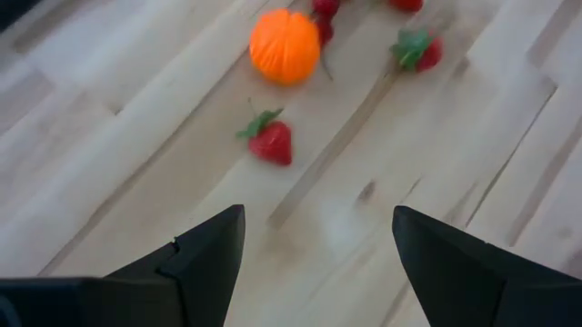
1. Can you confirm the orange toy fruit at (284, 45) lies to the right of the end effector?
no
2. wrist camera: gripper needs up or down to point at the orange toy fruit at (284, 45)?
up
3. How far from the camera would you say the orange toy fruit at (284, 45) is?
around 199 millimeters
